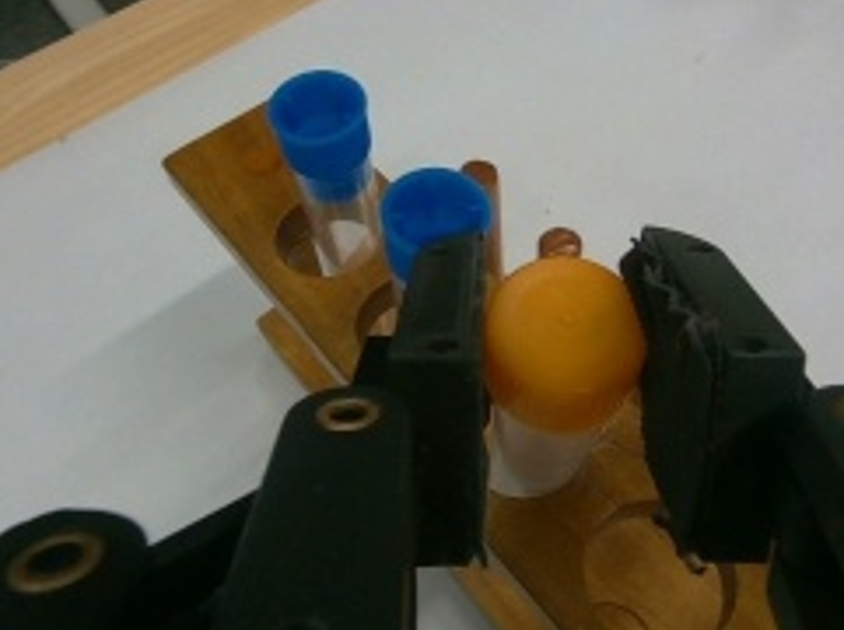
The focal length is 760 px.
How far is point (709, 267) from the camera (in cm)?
8.9
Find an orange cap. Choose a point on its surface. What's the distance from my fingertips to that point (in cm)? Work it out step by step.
Where the fingertips would meet: pixel (555, 321), depth: about 11.4 cm
Orange cap: pixel (565, 341), depth: about 8.6 cm
Ahead = object depth - fingertip depth = 8.6 - 11.4 = -2.8 cm
Right of the fingertips: about -0.1 cm
Down from the fingertips: about 0.1 cm
Straight-line distance = sqrt(ahead^2 + right^2 + down^2) = sqrt((-2.8)^2 + (-0.1)^2 + 0.1^2) = 2.8 cm
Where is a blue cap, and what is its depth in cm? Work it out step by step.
Position in the image: (436, 204)
Opposite edges: (387, 238), (474, 184)
Size in the image = sqrt((474 - 387)^2 + (238 - 184)^2) = 102 px
Actual size: about 1.3 cm
Depth = focal length * actual size / size in the image = 760 * 1.3 / 102 = 9.7 cm
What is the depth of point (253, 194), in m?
0.165
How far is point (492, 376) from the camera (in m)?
0.088
